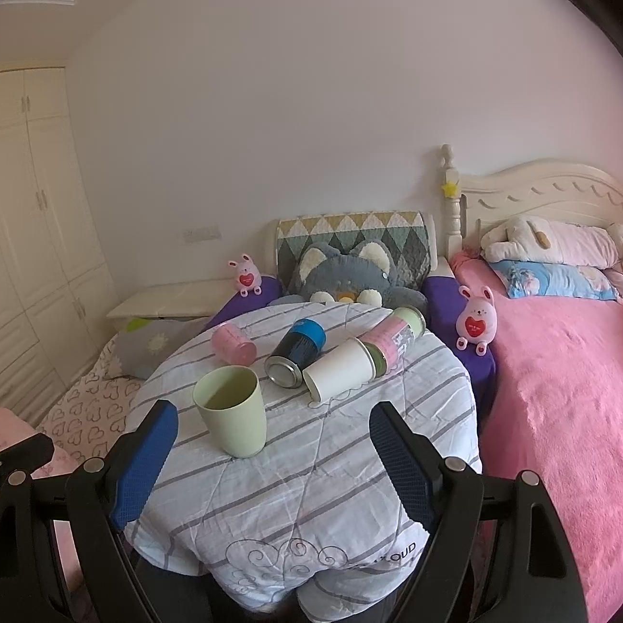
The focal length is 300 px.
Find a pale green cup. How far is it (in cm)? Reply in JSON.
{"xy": [236, 422], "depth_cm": 31.4}
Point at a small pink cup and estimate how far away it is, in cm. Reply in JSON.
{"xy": [230, 344], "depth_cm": 51.1}
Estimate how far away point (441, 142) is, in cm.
95.2
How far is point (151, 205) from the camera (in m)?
1.64
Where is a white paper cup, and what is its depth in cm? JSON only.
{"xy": [348, 366], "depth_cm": 40.1}
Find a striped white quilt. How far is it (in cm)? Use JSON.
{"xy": [308, 515], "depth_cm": 26.7}
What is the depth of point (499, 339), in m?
0.64
